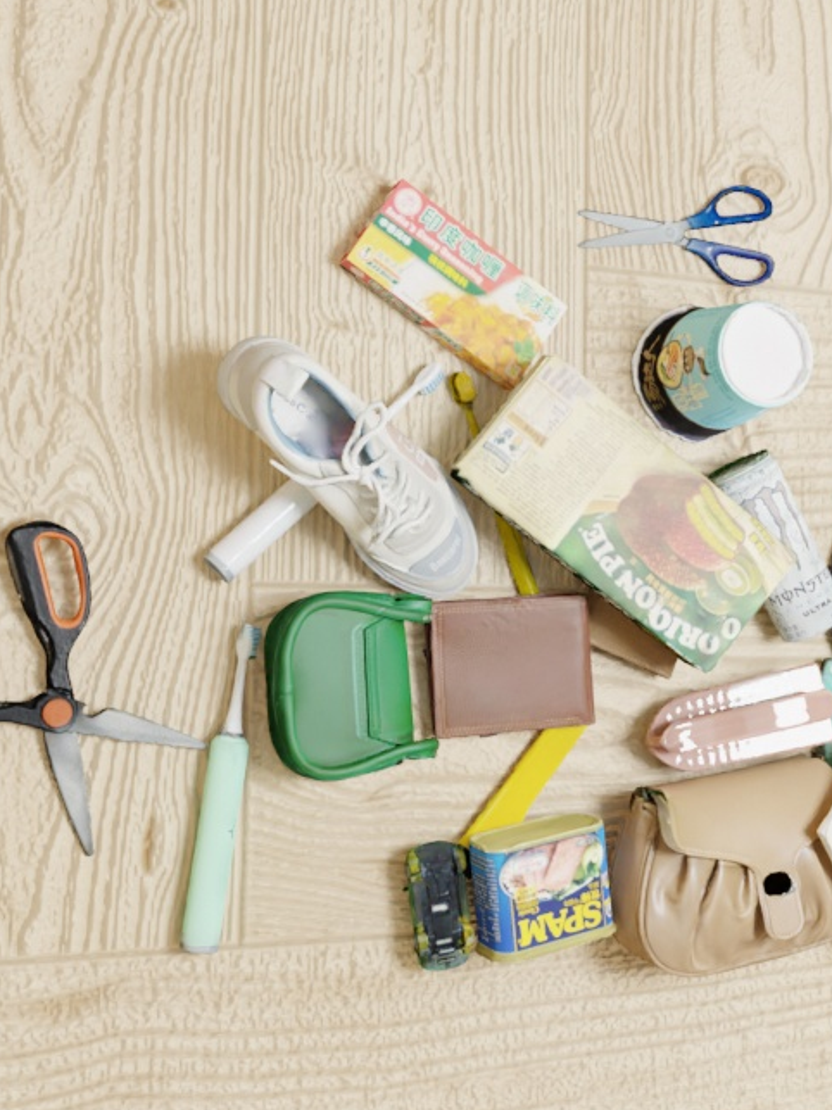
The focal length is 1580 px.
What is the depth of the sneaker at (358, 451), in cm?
108.1
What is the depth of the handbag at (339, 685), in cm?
110.2
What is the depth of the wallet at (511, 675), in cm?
115.9
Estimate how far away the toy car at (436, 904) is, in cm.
113.1
